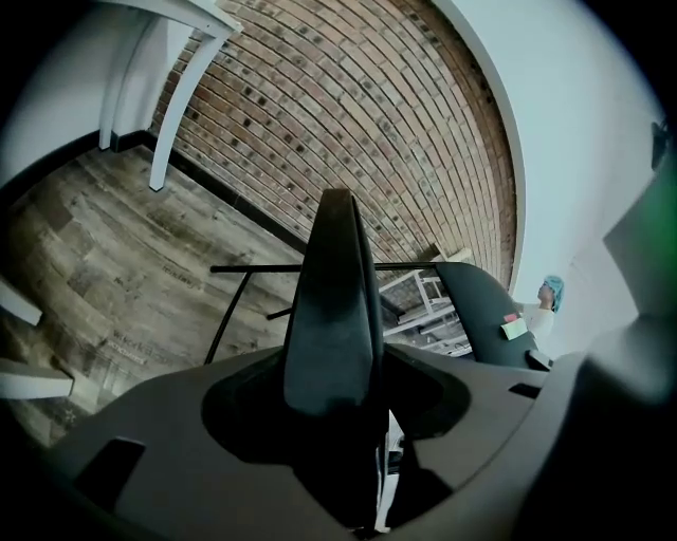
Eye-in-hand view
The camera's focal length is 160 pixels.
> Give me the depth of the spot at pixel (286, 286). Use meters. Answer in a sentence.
The spot at pixel (286, 286) lies at roughly 0.802 meters from the camera.
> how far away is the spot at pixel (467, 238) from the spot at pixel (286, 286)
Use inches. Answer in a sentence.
The 3D distance between the spot at pixel (286, 286) and the spot at pixel (467, 238) comes to 49.3 inches.
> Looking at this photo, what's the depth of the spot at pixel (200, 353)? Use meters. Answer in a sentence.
From where the picture was taken, the spot at pixel (200, 353) is about 0.388 meters away.
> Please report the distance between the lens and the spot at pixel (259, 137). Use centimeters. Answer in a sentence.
The spot at pixel (259, 137) is at a depth of 55.1 centimeters.
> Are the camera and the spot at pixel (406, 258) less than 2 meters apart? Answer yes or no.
Yes.
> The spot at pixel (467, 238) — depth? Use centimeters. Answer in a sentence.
Looking through the camera, the spot at pixel (467, 238) is about 96.6 centimeters away.
